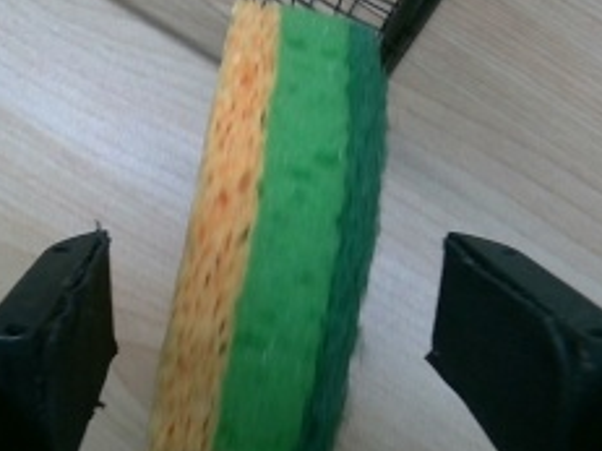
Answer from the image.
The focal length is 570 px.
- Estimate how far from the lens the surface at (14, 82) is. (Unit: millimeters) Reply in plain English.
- Along the camera's viewing axis, the surface at (14, 82) is 180 millimeters out.
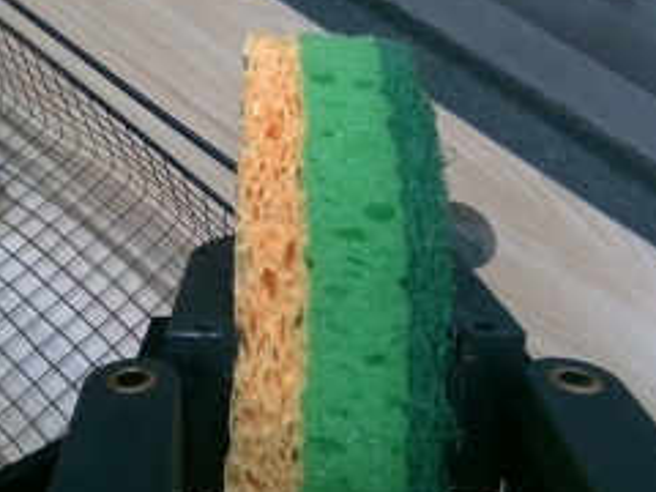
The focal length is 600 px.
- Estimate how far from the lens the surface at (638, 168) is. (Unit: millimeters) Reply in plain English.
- Along the camera's viewing axis, the surface at (638, 168) is 1308 millimeters out.
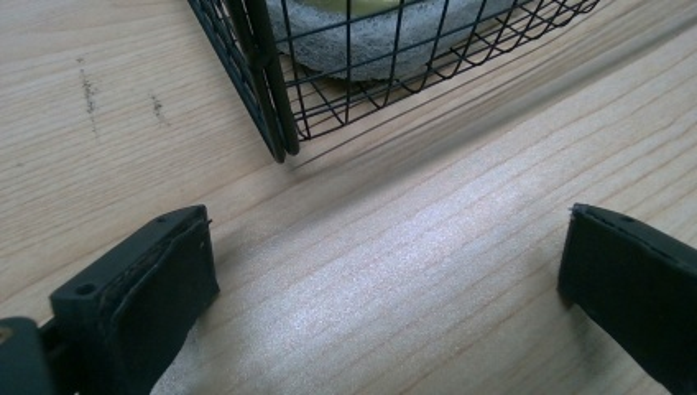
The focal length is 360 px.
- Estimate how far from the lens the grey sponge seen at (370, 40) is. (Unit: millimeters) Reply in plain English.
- Along the camera's viewing axis, the grey sponge seen at (370, 40) is 106 millimeters out.
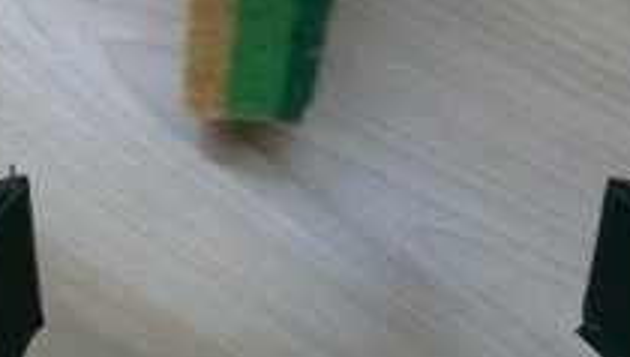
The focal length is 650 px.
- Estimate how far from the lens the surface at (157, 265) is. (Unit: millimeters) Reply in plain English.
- Along the camera's viewing axis, the surface at (157, 265) is 150 millimeters out.
